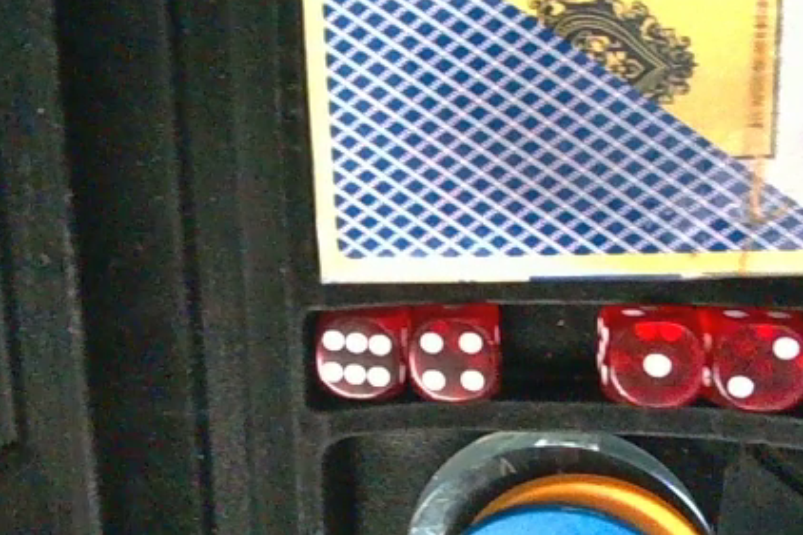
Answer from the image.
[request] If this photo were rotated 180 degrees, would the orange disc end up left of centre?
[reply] Yes
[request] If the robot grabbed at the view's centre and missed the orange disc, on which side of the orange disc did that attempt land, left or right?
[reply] Left
